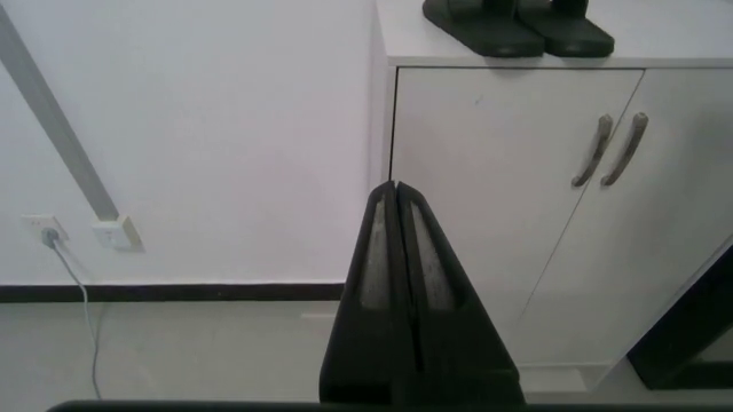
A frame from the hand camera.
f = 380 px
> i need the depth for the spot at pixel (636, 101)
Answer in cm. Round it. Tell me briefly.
The distance from the camera to the spot at pixel (636, 101) is 36 cm.
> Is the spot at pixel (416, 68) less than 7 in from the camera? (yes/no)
no
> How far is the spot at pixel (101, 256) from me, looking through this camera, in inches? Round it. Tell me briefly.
The spot at pixel (101, 256) lies at roughly 32 in from the camera.
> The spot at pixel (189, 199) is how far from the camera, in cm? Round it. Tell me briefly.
The z-distance from the camera to the spot at pixel (189, 199) is 72 cm.
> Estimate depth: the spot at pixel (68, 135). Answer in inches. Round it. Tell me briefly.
In camera coordinates, the spot at pixel (68, 135) has a depth of 25 in.
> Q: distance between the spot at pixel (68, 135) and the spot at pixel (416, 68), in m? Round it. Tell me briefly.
The distance from the spot at pixel (68, 135) to the spot at pixel (416, 68) is 0.62 m.
